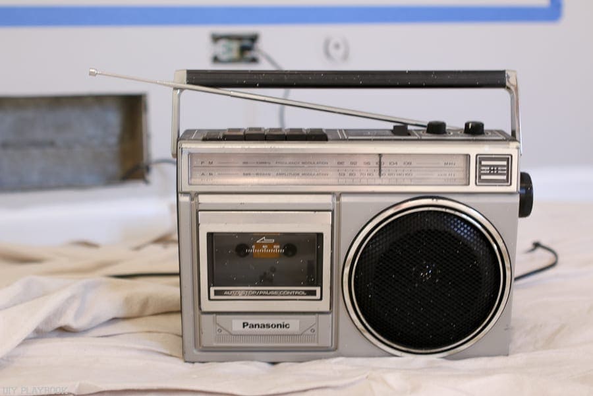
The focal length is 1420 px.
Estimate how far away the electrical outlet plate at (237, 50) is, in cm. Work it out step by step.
Endpoints: (210, 39), (258, 39)
True span: about 5.9 cm
Span in the image = 258 - 210 = 48 px
Depth = focal length * true span / span in the image = 1420 * 5.9 / 48 = 174.5 cm
